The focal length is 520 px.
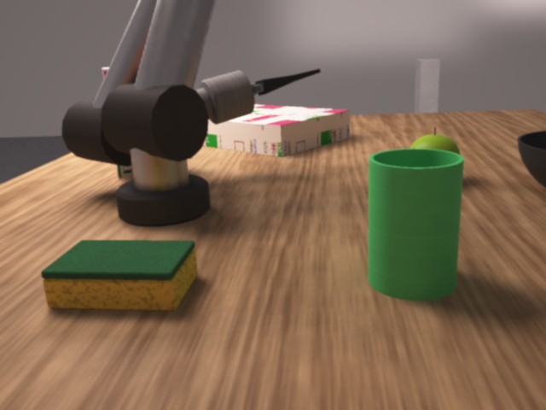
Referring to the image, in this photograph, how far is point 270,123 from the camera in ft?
2.91

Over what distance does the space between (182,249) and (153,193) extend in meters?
0.17

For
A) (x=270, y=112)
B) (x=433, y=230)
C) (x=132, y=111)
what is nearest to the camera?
(x=433, y=230)

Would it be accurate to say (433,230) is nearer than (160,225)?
Yes

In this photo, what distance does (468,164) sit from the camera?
30.40 inches

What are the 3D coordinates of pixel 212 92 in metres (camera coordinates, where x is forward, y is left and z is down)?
(0.712, 0.083, -0.152)

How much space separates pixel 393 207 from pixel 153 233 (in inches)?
10.99

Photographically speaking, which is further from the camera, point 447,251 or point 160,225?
point 160,225

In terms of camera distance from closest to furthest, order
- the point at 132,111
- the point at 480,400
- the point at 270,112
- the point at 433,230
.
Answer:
the point at 480,400
the point at 433,230
the point at 132,111
the point at 270,112

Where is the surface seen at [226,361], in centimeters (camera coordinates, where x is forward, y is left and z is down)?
(32.3, 2.9, 9.7)

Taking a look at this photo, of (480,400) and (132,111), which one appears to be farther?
(132,111)

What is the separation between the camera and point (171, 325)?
368mm

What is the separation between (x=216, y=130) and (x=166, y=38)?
1.353 feet

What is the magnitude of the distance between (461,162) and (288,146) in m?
0.53

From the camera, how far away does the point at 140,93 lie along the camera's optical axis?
1.816ft

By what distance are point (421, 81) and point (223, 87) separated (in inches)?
71.00

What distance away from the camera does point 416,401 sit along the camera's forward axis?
280mm

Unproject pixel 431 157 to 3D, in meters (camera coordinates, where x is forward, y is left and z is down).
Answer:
(0.412, -0.124, -0.037)

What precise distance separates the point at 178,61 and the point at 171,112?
0.06 m

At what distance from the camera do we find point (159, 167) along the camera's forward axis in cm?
57.1

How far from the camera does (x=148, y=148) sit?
1.814ft

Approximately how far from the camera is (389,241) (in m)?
0.38

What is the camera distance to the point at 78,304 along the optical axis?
1.293 ft
